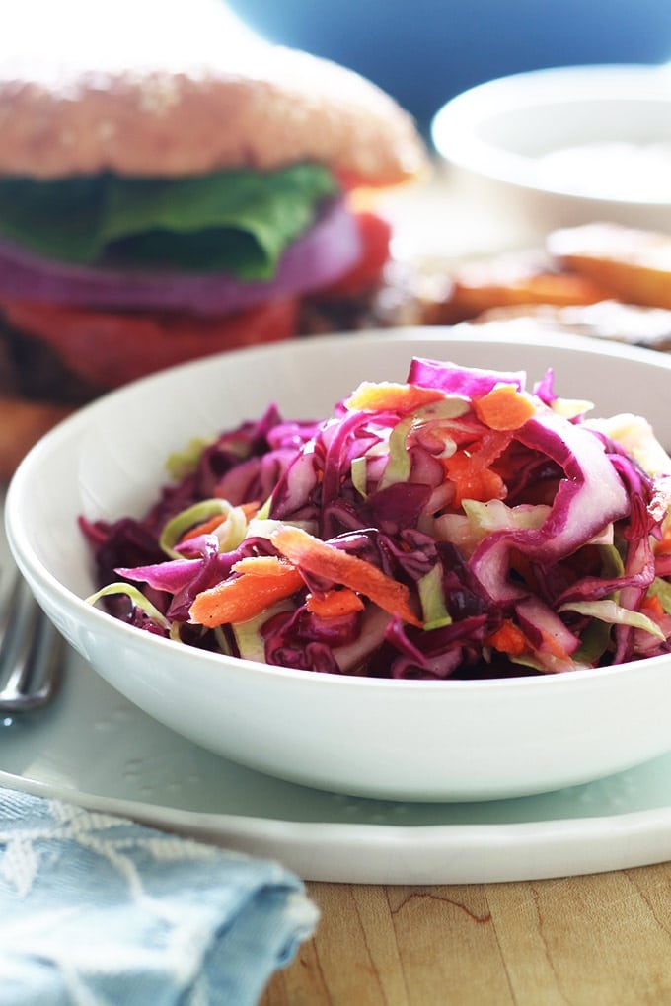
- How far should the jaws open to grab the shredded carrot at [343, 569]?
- Approximately 0.6 centimetres
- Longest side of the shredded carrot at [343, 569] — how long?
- Approximately 3.4 centimetres
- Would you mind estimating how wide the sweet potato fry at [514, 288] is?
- Approximately 1.4 centimetres
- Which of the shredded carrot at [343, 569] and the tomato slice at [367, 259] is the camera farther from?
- The tomato slice
